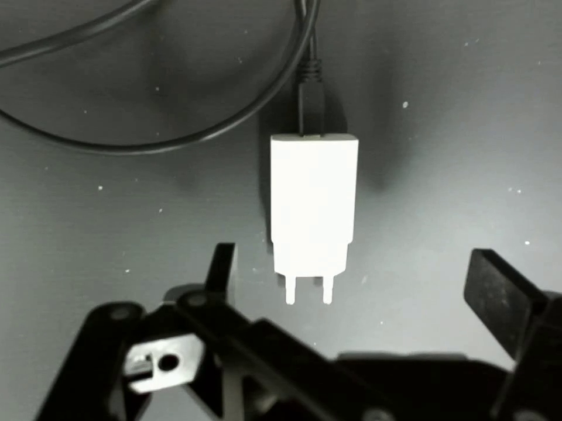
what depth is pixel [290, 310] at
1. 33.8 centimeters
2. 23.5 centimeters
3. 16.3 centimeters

2.

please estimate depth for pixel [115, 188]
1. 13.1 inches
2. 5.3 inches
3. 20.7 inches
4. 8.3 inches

4.

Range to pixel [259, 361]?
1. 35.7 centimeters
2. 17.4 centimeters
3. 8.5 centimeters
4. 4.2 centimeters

3.

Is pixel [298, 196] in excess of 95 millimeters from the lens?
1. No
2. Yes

2.

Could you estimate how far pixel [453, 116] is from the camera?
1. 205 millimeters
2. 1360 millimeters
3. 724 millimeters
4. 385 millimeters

1.

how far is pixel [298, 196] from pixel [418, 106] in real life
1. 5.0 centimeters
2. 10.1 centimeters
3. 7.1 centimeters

3.

